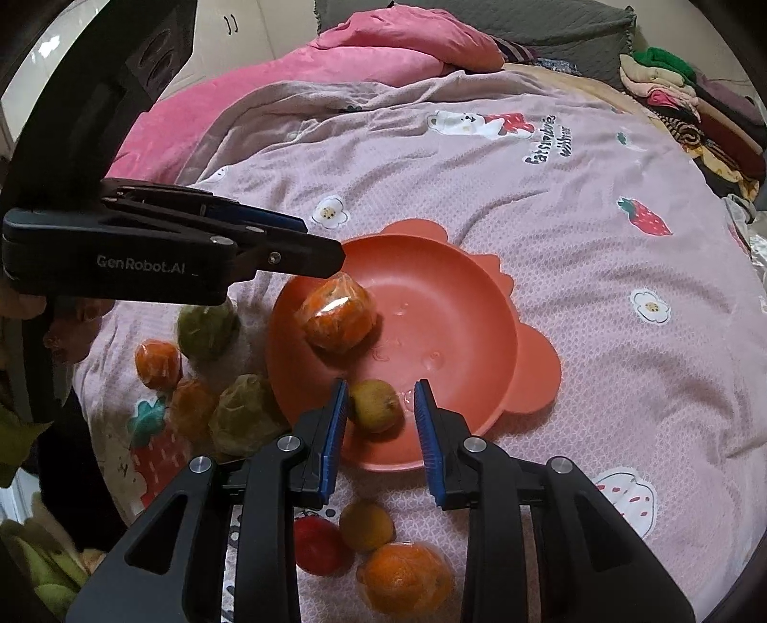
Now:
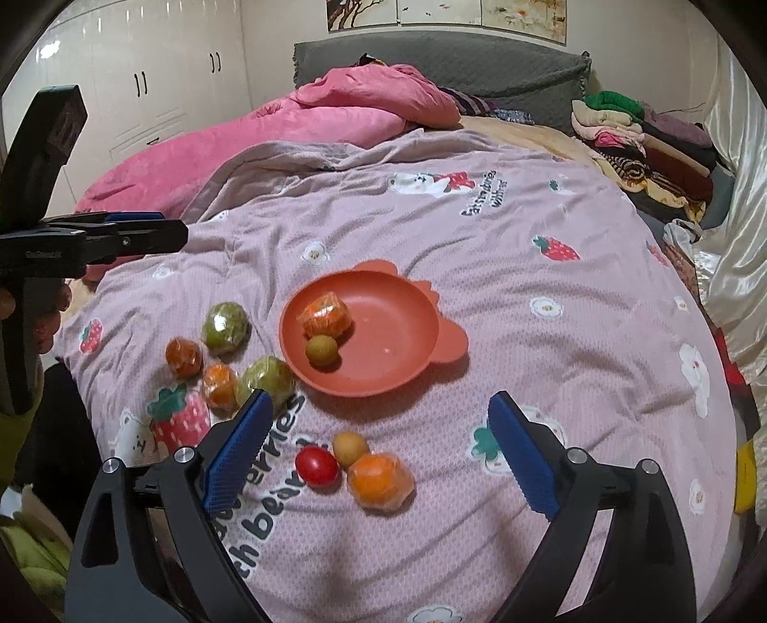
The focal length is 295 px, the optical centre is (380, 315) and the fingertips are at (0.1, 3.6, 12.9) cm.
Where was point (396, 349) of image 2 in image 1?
[446, 365]
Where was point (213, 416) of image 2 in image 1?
[189, 449]
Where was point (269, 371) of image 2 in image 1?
[247, 405]
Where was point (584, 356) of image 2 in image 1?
[692, 385]
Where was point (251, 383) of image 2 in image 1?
[223, 420]
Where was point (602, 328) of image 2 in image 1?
[709, 342]
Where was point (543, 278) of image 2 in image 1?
[645, 260]
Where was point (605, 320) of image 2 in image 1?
[710, 329]
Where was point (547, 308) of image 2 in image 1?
[652, 308]
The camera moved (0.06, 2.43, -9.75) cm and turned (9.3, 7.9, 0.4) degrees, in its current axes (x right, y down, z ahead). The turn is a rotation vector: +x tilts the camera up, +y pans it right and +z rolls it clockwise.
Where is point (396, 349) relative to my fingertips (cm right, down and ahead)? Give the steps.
Match in image 1: (446, 365)
Lens distortion: small
Without the rotation = (446, 365) rotated by (-9.3, -7.9, -0.4) degrees = (407, 414)
Disparity in y = 414 − 349 = 65 px
Pixels from centre = 414 − 315 = 99 px
Depth = (focal length × move down − pixels from centre × move ahead) ÷ disparity = (295 × 2.43 − 99 × (-9.75)) ÷ 65 = (716.85 − (-965.25)) ÷ 65 = 1682.1 ÷ 65 = 25.9 cm
Right of the camera = (x − centre x) × depth ÷ focal length = (396 − 380) × 25.9 ÷ 295 = 1.4 cm
Down from the camera = (y − centre y) × depth ÷ focal length = (349 − 315) × 25.9 ÷ 295 = 3.0 cm
Offset = (right, down, depth) − fingertips = (1.4, 3.0, 25.9) − (0.1, 3.6, 12.9) = (1.3, -0.6, 13.0) cm
Between the fingers? no
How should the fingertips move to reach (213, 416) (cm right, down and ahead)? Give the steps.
Match in image 1: (189, 449)
Lens distortion: too large to triangulate
Depth ≈ 21.3 cm
Right of the camera ≈ -14.4 cm
Down from the camera ≈ 8.7 cm
Offset = (right, down, depth) − fingertips = (-14.4, 8.7, 21.3) − (0.1, 3.6, 12.9) = (-14.5, 5.1, 8.4) cm
Between the fingers? no
